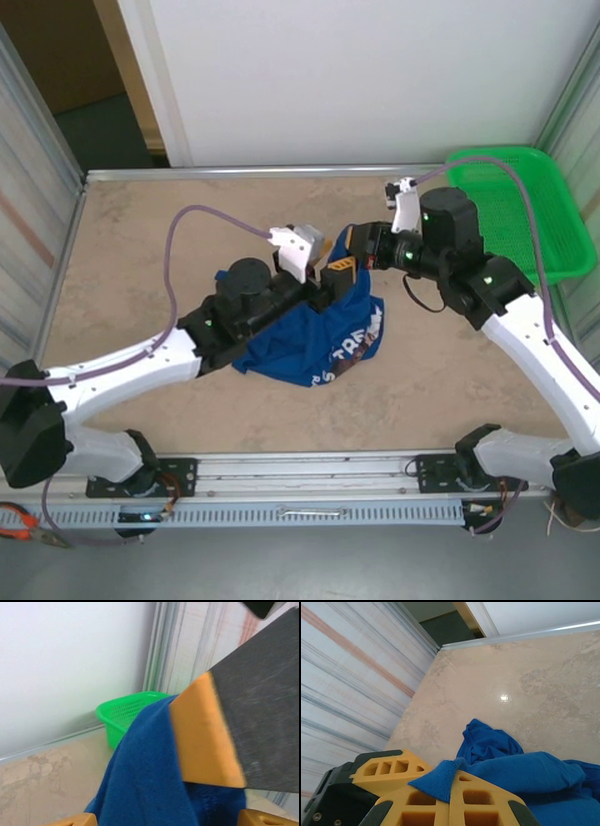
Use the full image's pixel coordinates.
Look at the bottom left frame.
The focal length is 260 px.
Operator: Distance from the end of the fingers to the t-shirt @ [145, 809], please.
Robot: Distance from the claw tips to the t-shirt @ [145, 809] is estimated at 0.9cm.
